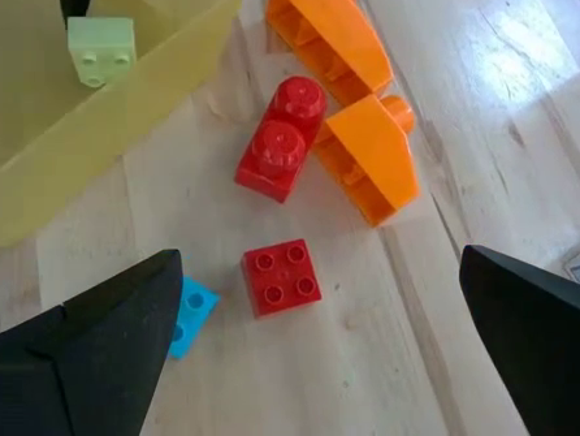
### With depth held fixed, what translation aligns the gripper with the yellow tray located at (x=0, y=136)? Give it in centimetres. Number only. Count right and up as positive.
[-16.5, +0.9]

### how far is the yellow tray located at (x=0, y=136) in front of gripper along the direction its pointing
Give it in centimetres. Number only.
12.4

